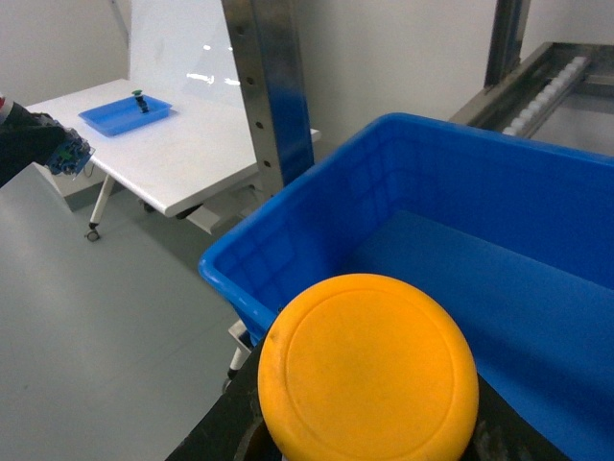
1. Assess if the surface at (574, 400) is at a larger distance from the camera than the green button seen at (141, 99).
No.
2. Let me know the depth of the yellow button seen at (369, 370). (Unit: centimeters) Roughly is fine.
Approx. 7 cm.
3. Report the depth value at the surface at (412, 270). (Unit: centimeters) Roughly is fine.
Approx. 51 cm.
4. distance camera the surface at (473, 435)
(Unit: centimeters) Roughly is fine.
Approx. 6 cm.
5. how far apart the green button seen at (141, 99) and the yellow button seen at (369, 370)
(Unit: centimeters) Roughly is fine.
Approx. 154 cm.
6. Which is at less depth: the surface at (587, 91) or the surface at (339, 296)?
The surface at (339, 296).
